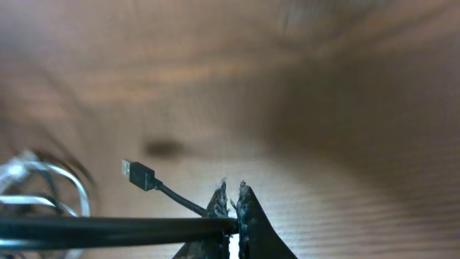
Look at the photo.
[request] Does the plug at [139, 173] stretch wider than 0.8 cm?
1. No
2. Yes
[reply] 2.
